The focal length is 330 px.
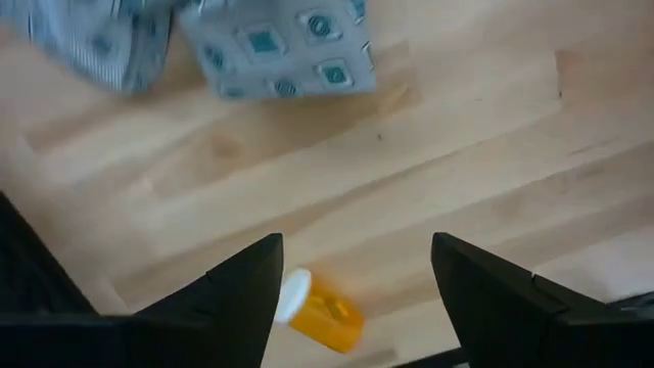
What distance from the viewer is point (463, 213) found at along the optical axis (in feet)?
0.886

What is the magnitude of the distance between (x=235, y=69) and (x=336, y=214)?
0.451ft

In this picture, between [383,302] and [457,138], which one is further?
[383,302]

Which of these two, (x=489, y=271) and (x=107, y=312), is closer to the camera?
(x=489, y=271)

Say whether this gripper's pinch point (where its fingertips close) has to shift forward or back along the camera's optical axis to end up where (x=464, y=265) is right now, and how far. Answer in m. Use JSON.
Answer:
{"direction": "back", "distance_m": 0.024}

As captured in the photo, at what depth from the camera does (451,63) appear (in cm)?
23.1

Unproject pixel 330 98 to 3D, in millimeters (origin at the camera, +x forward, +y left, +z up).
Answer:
(238, 0, 64)

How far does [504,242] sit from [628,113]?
131 mm

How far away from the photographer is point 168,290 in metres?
0.298

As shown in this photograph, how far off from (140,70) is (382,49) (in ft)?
0.530

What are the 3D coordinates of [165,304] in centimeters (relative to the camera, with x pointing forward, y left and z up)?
(6.2, 3.1, -2.2)

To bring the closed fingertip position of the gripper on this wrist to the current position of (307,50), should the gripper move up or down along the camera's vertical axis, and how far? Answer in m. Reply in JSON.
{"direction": "up", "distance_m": 0.090}

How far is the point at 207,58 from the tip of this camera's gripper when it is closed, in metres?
0.135

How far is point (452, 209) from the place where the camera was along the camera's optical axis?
0.883 feet

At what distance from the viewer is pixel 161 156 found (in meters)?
0.253

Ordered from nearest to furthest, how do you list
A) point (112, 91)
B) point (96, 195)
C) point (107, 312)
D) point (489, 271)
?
point (489, 271) → point (112, 91) → point (96, 195) → point (107, 312)

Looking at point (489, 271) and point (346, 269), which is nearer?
point (489, 271)

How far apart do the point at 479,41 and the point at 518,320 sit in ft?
0.703

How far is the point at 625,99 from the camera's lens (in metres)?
0.239

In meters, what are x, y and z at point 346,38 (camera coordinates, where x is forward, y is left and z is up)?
(0.172, -0.009, 0.077)

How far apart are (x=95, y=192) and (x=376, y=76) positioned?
23.8 centimetres

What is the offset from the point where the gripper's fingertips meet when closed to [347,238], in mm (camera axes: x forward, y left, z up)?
(169, -5, -24)

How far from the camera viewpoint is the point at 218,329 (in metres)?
0.059

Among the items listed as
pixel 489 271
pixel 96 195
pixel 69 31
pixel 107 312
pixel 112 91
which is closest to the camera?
pixel 489 271

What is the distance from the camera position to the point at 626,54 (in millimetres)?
229

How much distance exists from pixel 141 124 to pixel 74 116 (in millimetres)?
50

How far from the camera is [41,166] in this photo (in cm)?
25.6
